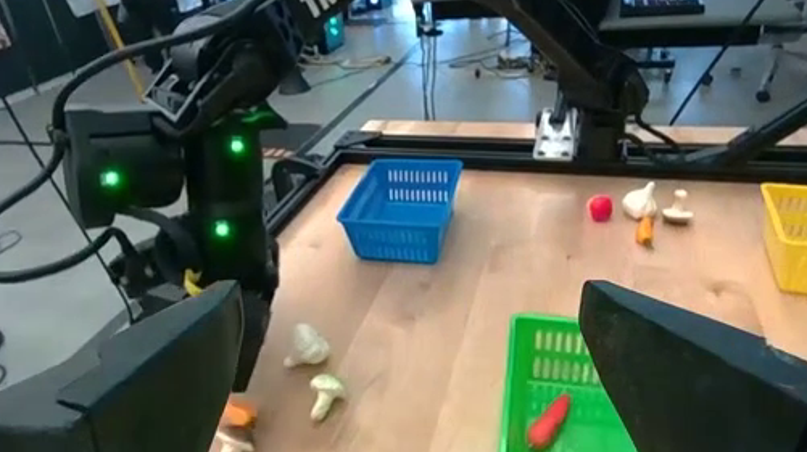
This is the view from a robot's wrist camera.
How far would my fingertips travel in a straight line to get to the mushroom at (x=326, y=385) (millimetres)?

Roughly 309 mm.

how far left or right do the fingers have to go to be in line with the red pepper
(Unit: millimetres)

Right 114 mm.

How far must I push the gripper forward so the fingertips line up with the red pepper (millimetres)?

Roughly 194 mm.

